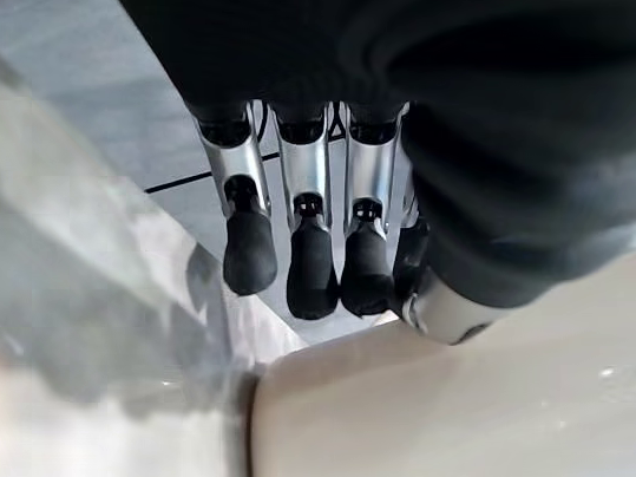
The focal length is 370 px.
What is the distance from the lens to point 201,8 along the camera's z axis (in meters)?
0.06

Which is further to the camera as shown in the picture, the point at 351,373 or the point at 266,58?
the point at 351,373

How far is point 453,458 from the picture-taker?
0.302ft

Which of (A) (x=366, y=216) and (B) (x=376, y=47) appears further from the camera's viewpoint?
(A) (x=366, y=216)

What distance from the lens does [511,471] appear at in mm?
89

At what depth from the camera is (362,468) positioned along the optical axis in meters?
0.10

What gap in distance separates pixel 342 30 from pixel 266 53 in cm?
1.6

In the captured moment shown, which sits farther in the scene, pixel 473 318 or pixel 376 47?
pixel 473 318

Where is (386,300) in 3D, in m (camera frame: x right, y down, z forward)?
(0.020, 0.018, 0.104)

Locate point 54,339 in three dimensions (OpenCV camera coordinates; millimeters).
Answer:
(-46, 18, 68)

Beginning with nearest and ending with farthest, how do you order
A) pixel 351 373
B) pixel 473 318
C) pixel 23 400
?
pixel 23 400
pixel 473 318
pixel 351 373

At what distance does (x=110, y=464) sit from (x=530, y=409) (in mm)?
98

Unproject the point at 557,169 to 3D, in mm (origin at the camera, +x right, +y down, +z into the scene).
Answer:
(36, -10, 54)

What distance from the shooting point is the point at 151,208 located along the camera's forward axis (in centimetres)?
11.6

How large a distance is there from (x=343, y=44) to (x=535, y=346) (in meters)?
0.09

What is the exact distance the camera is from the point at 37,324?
66mm

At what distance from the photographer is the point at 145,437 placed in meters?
0.08

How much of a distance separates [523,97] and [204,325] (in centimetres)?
10.5

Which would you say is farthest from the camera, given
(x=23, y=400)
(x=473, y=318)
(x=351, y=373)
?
(x=351, y=373)

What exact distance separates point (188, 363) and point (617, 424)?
4.53 inches

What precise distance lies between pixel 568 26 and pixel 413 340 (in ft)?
0.28

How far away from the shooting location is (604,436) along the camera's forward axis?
8.8 cm

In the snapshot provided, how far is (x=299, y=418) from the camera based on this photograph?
0.348ft
